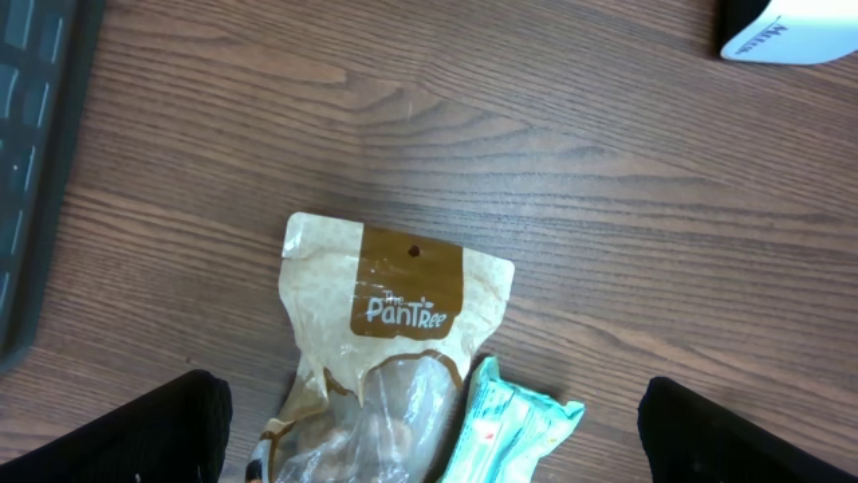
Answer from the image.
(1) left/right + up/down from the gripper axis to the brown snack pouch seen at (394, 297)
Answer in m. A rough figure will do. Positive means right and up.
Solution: [-0.02, -0.07]
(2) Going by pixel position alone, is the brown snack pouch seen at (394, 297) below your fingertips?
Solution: no
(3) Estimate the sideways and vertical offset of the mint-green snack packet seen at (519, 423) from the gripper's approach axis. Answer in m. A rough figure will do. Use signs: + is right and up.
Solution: [0.06, -0.15]
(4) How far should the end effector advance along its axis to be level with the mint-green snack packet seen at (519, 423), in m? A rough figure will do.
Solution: 0.13
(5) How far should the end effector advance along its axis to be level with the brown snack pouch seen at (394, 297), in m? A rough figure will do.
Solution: 0.14
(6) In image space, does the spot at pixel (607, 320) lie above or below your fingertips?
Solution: above
